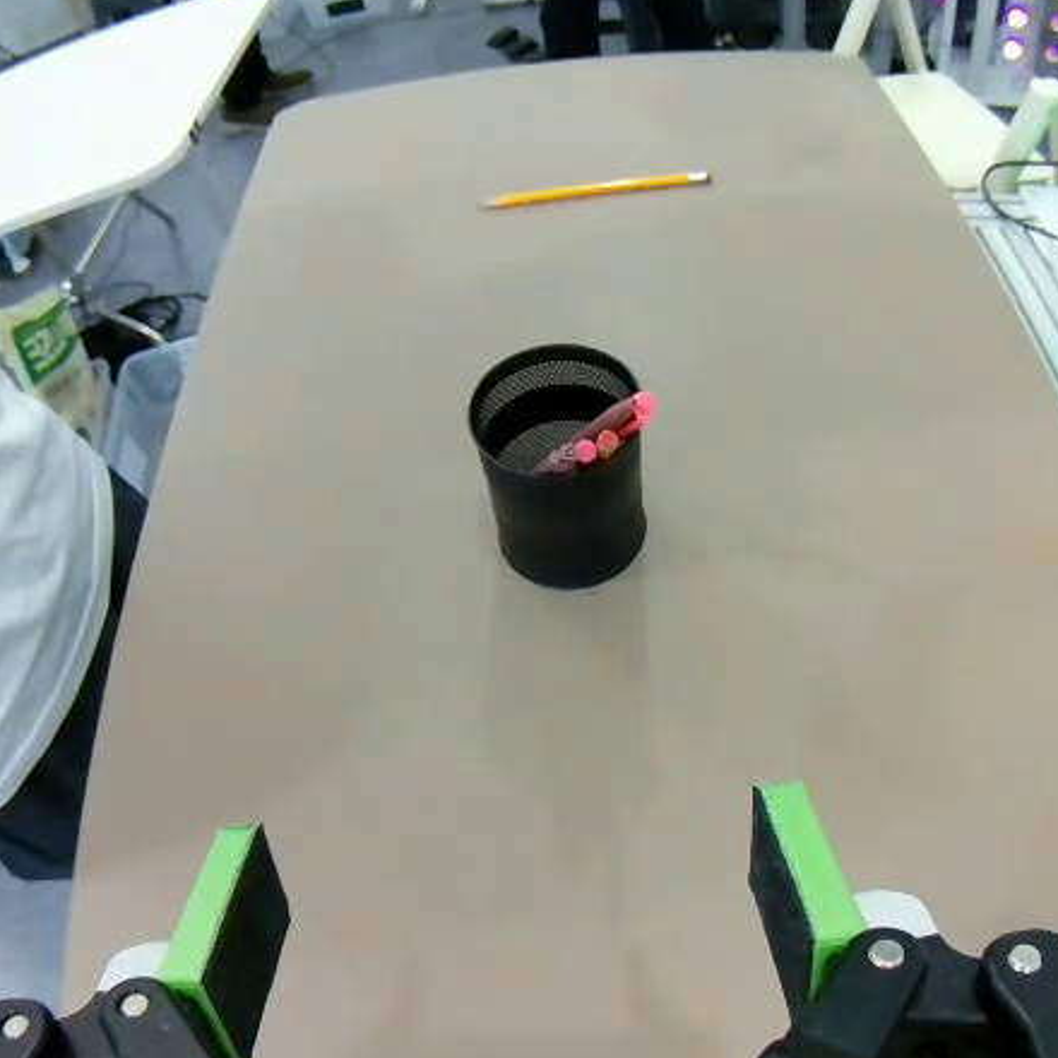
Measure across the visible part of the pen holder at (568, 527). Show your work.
Real size ≈ 12.4 cm
Opposite edges: (551, 347), (564, 587)
Size in pixels = √((564 - 551)² + (587 - 347)²) = 240 px
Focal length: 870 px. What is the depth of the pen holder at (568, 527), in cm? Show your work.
Distance = focal length · real size / size in pixels = 870 · 12.4 / 240 = 45.0 cm
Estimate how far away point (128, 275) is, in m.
2.366
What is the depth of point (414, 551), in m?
0.491
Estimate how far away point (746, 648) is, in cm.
42.9
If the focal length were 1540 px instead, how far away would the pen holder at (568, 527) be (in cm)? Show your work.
Distance = focal length · real size / size in pixels = 1540 · 12.4 / 240 = 79.6 cm
